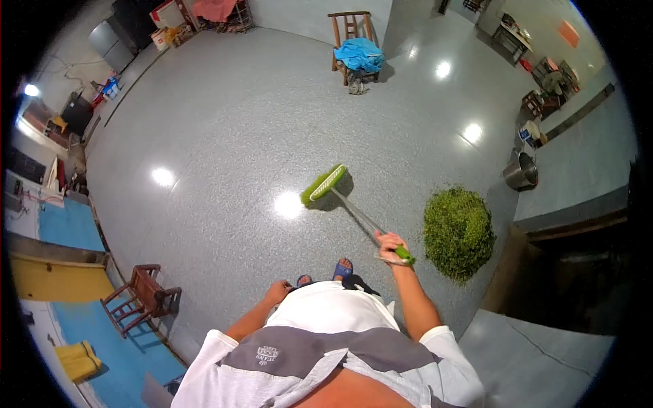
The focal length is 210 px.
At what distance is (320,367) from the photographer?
7.42 inches

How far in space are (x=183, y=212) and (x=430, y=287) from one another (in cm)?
217.1

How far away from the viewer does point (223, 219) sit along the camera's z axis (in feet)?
4.929

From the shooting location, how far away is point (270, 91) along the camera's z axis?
5.845 feet

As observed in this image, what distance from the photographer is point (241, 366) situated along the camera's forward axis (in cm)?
18.4

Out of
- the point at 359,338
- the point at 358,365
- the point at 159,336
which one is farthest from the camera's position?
the point at 159,336

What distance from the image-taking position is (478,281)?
4.442ft

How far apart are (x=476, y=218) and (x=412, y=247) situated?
53.3cm

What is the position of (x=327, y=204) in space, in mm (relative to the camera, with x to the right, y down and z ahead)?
(20, -7, 1527)

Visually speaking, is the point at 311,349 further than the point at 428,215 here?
No

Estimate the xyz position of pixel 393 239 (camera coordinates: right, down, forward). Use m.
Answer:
(0.202, 0.097, 0.585)

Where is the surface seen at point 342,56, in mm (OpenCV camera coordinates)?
(149, -1275, 1448)

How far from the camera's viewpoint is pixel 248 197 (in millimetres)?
1540

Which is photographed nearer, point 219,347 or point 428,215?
point 219,347

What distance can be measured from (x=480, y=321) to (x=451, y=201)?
107.8cm

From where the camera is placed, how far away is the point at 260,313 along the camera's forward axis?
1.609 feet

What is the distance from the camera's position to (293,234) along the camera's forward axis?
4.812ft

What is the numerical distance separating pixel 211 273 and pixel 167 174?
109.3 cm

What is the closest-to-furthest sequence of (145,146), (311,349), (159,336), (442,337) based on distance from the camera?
(311,349)
(442,337)
(159,336)
(145,146)

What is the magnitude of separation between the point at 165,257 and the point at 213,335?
1700 mm

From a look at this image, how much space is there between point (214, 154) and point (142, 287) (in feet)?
4.264

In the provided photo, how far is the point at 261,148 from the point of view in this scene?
163.6 centimetres
